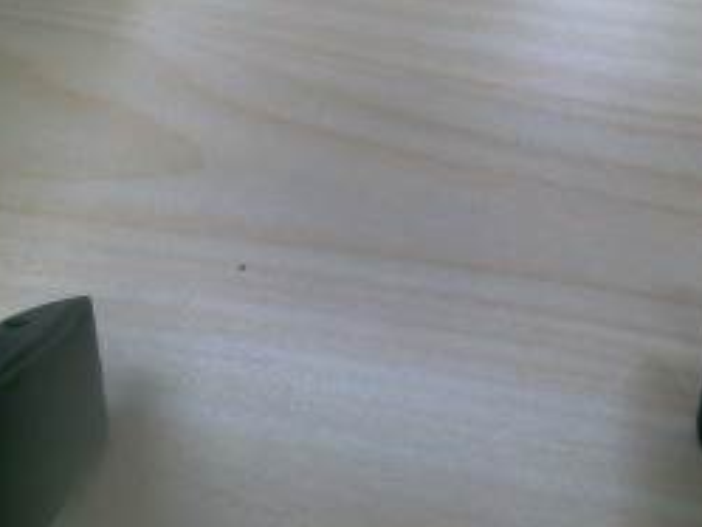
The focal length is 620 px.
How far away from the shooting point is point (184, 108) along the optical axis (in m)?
0.128

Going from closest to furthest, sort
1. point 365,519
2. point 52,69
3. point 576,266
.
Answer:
point 365,519 < point 576,266 < point 52,69

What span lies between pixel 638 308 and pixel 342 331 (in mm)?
52

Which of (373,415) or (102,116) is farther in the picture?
(102,116)

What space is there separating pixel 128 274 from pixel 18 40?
0.068 m

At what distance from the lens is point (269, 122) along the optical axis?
0.126m

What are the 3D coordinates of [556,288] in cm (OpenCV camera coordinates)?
(3.6, 0.5, 10.9)

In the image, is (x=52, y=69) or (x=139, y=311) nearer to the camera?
(x=139, y=311)

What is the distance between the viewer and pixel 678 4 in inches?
5.69

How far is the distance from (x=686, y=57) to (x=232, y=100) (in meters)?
0.100

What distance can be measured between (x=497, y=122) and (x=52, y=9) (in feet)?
0.343

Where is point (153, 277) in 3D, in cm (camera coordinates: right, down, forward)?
(-3.5, 0.3, 10.9)

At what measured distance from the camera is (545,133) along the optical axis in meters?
0.126

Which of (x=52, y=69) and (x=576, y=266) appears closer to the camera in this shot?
(x=576, y=266)

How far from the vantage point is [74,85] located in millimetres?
130

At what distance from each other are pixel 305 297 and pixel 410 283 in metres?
0.019

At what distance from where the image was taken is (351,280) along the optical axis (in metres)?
0.109

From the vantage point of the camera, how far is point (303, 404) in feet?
0.324

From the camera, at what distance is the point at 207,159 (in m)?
0.121

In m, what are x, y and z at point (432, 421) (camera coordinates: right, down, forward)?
(0.013, 0.025, 0.098)

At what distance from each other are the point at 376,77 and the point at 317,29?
0.064ft

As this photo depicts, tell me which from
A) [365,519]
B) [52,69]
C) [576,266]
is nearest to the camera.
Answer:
[365,519]

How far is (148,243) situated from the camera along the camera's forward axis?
11.2cm
